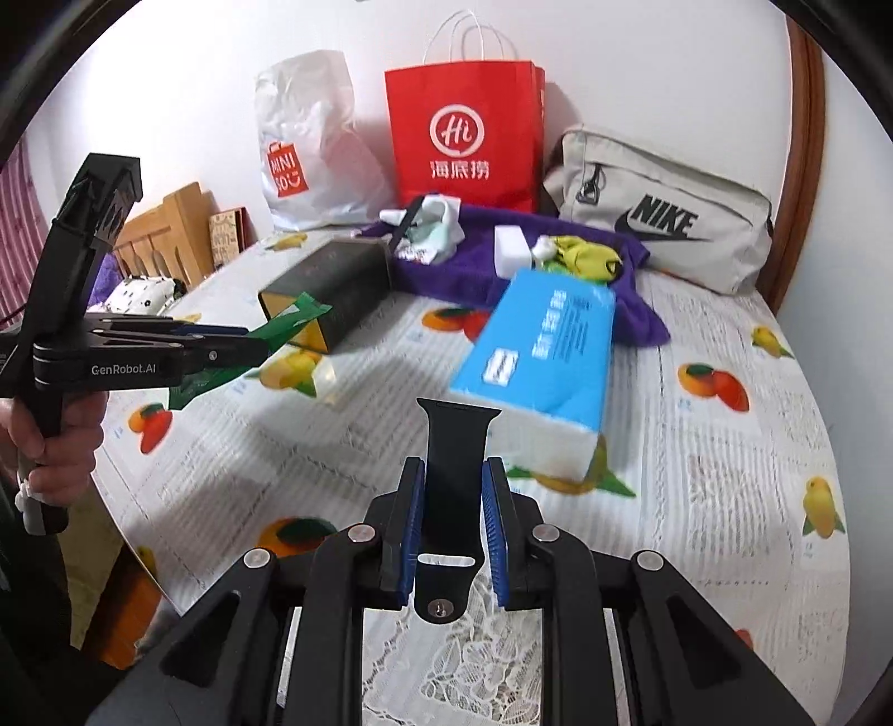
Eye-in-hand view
**Question:** Someone wants to drag the green packet to the white sponge block seen at column 509, row 246. Do they drag it right or left in the picture?
**Answer:** right

**Question:** In the image, going from the white sponge block seen at column 509, row 246 to the blue tissue pack, is the direction up or down?
**Answer:** down

**Question:** The blue tissue pack is fixed in place. Closer to the camera or farther from it: which way does the white sponge block seen at column 509, row 246 have to go to reach it?
**Answer:** closer

